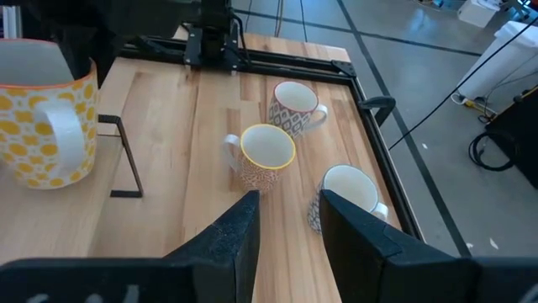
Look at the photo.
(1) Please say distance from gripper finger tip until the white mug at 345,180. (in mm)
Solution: 330 mm
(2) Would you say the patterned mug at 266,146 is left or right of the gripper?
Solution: left
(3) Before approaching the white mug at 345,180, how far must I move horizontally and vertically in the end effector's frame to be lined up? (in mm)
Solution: right: 107 mm, down: 129 mm
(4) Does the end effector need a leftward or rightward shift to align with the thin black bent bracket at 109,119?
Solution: left
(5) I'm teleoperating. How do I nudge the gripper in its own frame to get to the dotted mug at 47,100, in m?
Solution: left: 0.164 m, up: 0.024 m, forward: 0.095 m
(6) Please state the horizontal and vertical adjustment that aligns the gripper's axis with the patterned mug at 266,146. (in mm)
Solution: left: 14 mm, down: 86 mm
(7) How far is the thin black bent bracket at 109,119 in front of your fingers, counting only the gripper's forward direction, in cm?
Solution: 19.2 cm
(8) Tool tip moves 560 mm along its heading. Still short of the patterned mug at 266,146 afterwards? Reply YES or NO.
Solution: NO
